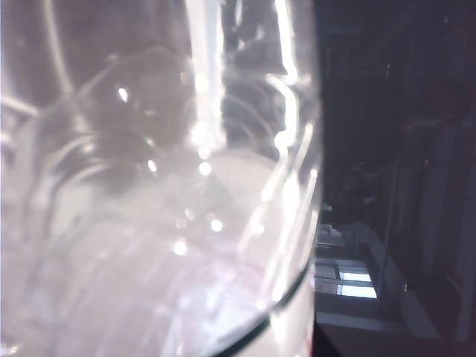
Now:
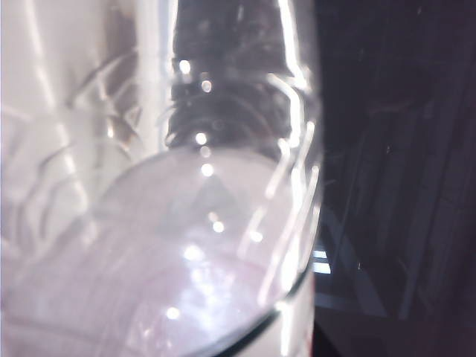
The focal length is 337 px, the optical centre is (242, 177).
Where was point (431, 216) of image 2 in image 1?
out of view
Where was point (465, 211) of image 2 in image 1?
out of view
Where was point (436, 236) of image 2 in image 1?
out of view
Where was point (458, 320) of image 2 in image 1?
out of view
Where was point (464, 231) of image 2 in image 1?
out of view
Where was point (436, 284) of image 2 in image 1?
out of view
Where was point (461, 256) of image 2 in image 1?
out of view
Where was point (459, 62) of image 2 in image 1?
out of view
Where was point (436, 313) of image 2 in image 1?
out of view
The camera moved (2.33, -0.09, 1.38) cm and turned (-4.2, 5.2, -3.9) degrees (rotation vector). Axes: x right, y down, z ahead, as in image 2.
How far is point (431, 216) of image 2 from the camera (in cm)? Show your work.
Same point in image 1: out of view, so can't triangulate
Estimated depth ~ 43.0 cm
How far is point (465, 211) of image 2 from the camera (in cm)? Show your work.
Same point in image 1: out of view, so can't triangulate
Estimated depth ~ 42.6 cm
